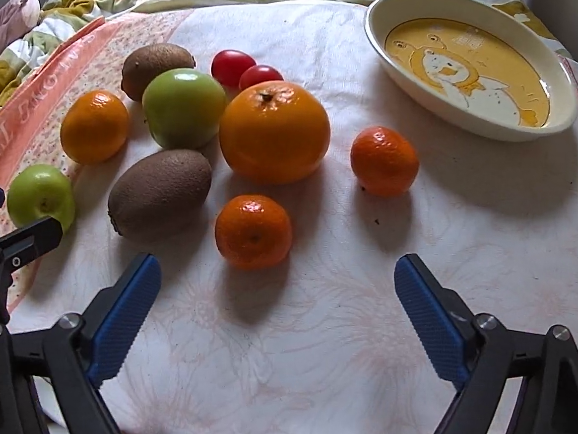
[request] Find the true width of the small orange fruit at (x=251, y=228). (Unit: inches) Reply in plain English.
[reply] The span of the small orange fruit at (x=251, y=228) from edge to edge is 1.4 in.
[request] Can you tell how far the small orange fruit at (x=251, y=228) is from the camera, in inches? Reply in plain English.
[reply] From the lens, the small orange fruit at (x=251, y=228) is about 5.3 in away.
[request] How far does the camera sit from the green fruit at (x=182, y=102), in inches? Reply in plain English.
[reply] The distance between the lens and the green fruit at (x=182, y=102) is 6.6 in.
